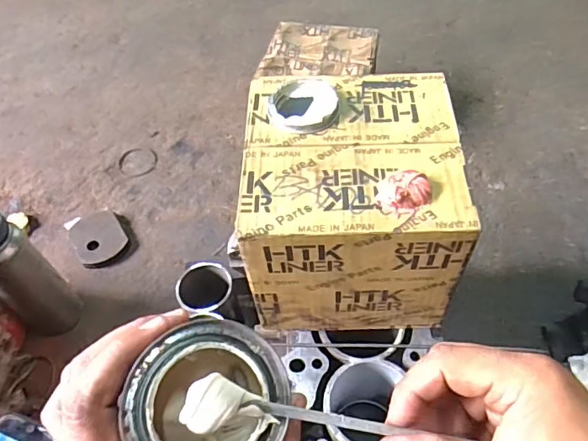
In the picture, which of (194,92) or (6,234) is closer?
(6,234)

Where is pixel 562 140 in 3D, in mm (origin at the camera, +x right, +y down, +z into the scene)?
(557, -167, 999)

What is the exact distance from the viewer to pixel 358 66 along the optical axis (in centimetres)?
90.2

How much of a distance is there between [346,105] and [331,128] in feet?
0.10

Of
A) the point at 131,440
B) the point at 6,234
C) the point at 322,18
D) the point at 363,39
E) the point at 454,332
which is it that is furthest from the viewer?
the point at 322,18

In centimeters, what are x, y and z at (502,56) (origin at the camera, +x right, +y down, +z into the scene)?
(50.0, -39.2, 116.2)

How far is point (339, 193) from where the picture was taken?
0.38m

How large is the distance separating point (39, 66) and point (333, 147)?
1.10 m

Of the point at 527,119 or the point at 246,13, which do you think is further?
the point at 246,13

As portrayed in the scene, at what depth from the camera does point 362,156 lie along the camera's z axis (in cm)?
40.3

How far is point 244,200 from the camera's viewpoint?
1.259 feet

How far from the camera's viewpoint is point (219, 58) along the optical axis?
1.24 metres

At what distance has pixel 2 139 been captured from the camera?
43.12 inches

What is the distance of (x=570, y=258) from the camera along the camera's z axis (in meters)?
0.82

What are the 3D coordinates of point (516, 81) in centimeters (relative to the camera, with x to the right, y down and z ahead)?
(50.0, -31.3, 108.8)

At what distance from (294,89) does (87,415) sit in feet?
1.07

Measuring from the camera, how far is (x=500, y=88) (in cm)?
107.6

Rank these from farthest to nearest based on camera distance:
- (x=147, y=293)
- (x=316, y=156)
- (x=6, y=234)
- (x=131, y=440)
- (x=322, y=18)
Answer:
(x=322, y=18) > (x=147, y=293) > (x=6, y=234) > (x=316, y=156) > (x=131, y=440)

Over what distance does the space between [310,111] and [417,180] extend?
0.12 m

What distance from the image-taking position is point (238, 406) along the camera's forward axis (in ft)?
0.70

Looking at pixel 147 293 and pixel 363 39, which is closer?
pixel 147 293

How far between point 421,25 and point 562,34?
388 mm

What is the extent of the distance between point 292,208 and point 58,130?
90.6cm
